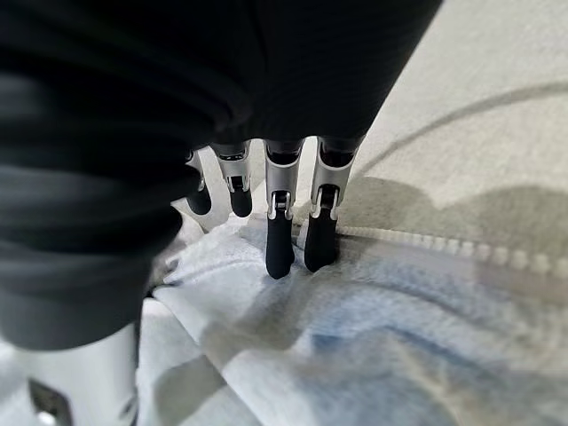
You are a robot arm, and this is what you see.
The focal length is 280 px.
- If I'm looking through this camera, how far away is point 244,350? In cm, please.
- 11.8 cm from the camera.
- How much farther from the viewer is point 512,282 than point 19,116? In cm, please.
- Close to 5.9 cm.
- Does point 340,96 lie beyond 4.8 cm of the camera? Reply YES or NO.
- YES
